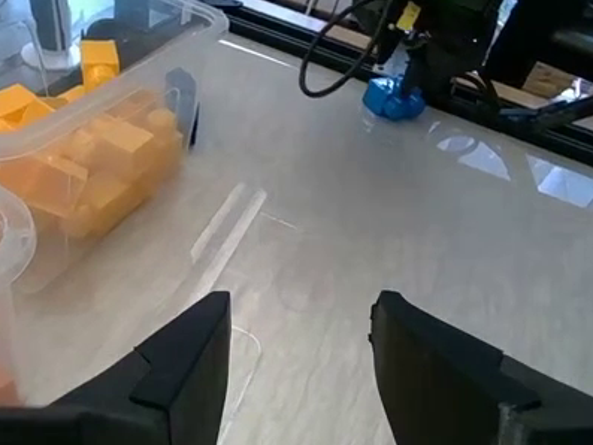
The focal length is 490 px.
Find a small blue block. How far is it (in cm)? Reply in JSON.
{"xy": [398, 108], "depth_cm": 61.7}
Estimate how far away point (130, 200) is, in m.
0.416
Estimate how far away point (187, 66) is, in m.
0.392
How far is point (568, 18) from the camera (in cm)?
85.6
